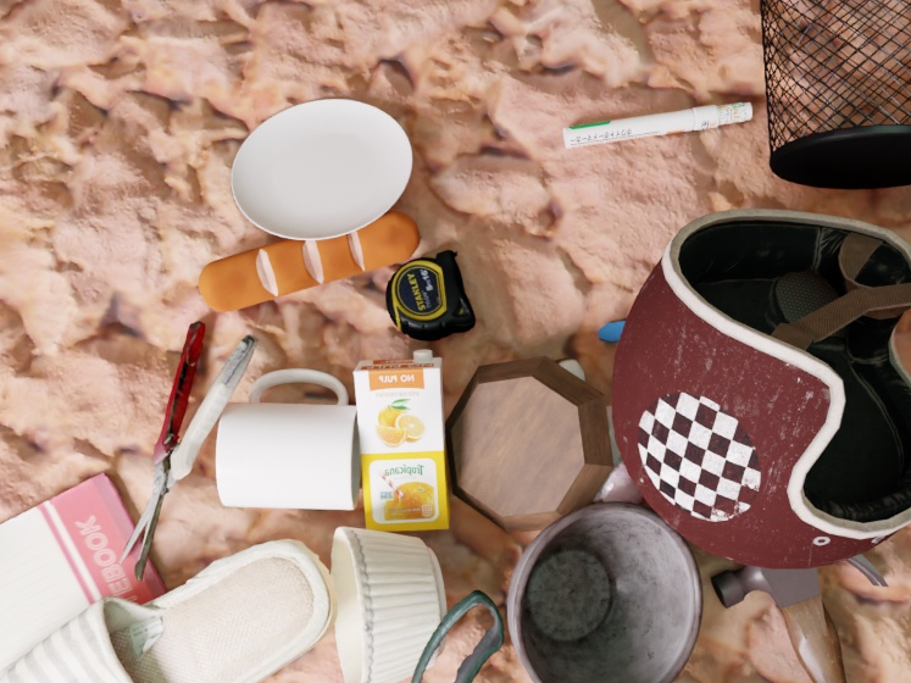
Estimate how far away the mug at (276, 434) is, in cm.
79.9
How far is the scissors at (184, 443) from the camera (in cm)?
77.7
